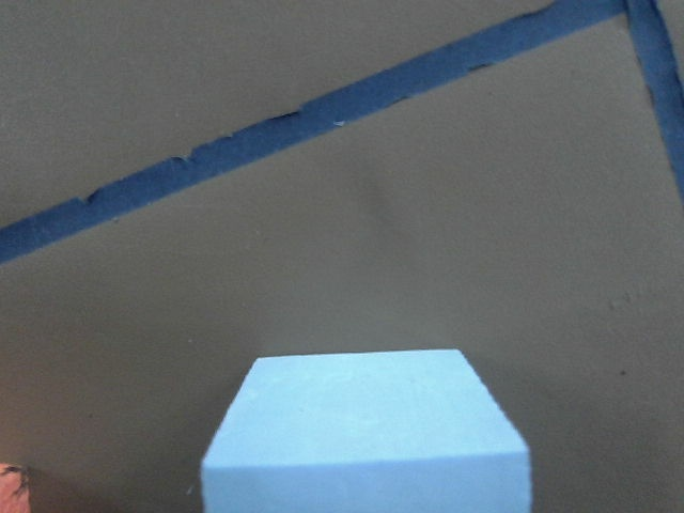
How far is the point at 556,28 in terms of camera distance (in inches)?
5.40

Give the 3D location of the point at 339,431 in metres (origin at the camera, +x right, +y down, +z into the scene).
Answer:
(-0.001, 0.036, 0.104)

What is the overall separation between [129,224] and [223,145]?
0.121 ft

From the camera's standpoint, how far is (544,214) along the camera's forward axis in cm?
14.5

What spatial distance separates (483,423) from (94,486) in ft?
0.42

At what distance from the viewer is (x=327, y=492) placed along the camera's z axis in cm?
9.3

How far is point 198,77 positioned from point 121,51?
0.02 meters

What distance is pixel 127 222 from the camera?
0.15 m

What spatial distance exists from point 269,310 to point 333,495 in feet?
0.22

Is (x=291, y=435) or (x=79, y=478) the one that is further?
(x=79, y=478)

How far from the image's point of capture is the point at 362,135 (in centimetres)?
14.3

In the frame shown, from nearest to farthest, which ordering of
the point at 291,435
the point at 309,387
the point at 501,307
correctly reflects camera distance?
the point at 291,435 → the point at 309,387 → the point at 501,307

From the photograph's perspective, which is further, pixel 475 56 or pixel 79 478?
pixel 79 478

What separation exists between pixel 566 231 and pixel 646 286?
1.16 inches

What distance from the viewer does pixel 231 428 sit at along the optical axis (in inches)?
4.20

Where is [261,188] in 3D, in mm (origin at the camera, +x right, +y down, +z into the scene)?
(-24, -21, 145)

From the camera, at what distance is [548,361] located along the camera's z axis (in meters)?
0.15

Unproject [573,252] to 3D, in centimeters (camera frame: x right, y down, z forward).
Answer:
(6.8, -0.2, 14.6)

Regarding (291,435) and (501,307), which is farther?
(501,307)

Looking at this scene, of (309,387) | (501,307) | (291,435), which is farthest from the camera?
(501,307)

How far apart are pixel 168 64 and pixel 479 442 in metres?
0.13

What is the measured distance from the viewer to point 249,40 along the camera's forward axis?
0.457ft

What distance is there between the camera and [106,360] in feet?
0.50
